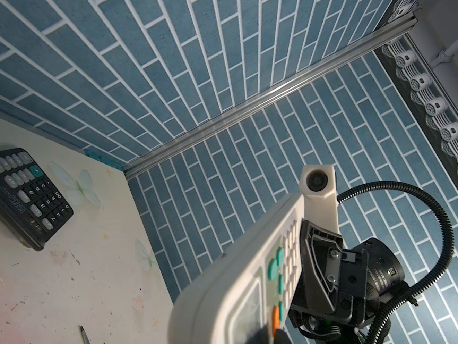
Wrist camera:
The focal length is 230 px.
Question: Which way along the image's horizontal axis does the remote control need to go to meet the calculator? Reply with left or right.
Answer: left

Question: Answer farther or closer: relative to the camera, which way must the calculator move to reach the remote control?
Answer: closer

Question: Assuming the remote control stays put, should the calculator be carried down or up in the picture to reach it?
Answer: down

